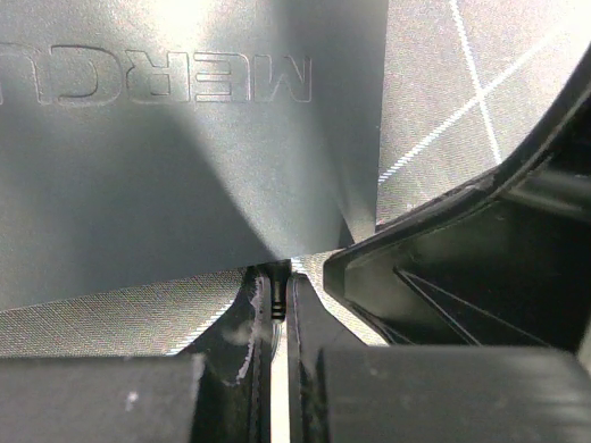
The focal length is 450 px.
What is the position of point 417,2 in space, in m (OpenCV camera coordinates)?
(0.043, -0.077, 0.158)

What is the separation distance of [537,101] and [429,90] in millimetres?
67

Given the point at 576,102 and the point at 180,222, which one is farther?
the point at 180,222

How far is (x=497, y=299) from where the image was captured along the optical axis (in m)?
0.092

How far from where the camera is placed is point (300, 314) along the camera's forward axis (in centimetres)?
10.4

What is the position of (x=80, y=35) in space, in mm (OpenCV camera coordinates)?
(-43, -37, 89)

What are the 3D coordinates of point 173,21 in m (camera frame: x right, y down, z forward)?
(-0.027, -0.044, 0.097)

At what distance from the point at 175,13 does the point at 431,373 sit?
93 mm

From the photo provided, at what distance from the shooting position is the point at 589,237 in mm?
73

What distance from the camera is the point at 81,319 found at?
127 millimetres

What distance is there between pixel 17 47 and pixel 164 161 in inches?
1.40

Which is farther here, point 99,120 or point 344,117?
point 344,117

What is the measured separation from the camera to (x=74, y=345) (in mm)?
128

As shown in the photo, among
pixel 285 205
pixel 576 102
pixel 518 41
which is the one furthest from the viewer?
pixel 518 41

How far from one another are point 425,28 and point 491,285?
0.109 metres

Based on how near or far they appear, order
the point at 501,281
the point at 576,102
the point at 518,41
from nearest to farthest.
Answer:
the point at 576,102, the point at 501,281, the point at 518,41

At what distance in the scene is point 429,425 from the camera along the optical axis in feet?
0.101

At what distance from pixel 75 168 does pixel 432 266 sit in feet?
0.271

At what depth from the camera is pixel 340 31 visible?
11.7cm

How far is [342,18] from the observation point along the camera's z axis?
116 millimetres

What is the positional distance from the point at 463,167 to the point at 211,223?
0.122m

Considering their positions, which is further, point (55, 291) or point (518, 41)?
point (518, 41)

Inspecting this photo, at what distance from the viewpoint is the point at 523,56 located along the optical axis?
192mm
